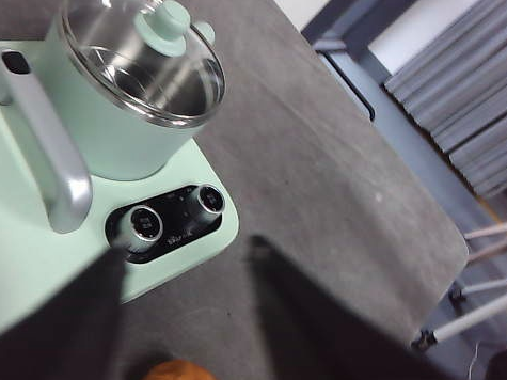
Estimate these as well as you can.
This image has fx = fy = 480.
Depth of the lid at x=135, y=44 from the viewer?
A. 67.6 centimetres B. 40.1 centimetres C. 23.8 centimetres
B
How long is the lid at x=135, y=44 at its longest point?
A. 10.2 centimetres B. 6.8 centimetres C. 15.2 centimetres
C
